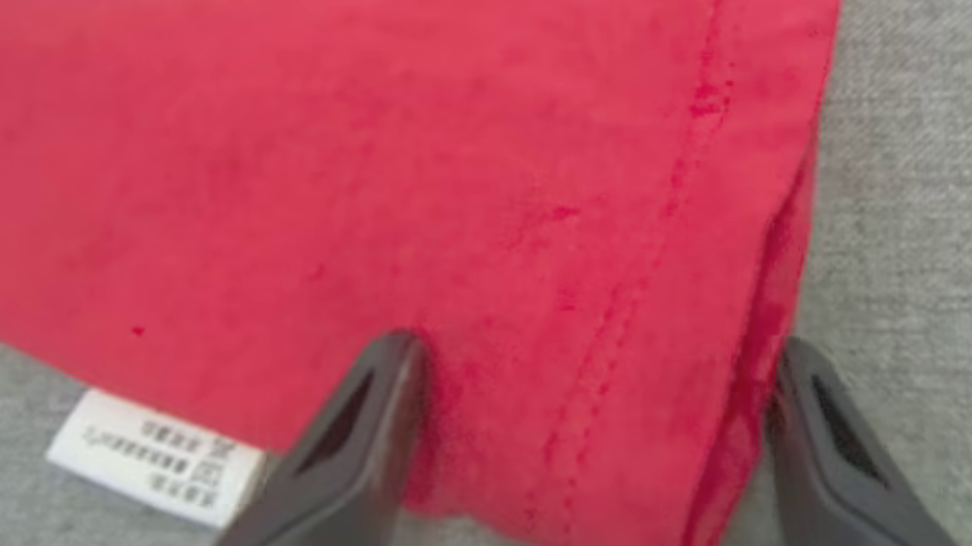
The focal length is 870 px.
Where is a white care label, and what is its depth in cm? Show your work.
Location: (157, 455)
Edge pixels: (139, 503), (171, 417)
Size in pixels = √((171 - 139)² + (503 - 417)²) = 92 px
True size ≈ 1.1 cm
Distance = focal length × true size / size in pixels = 870 × 1.1 / 92 = 10.4 cm
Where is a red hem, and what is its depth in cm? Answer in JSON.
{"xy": [665, 202], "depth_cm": 11.1}
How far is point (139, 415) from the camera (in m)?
0.11
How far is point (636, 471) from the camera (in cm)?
9.8
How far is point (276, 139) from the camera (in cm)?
12.0
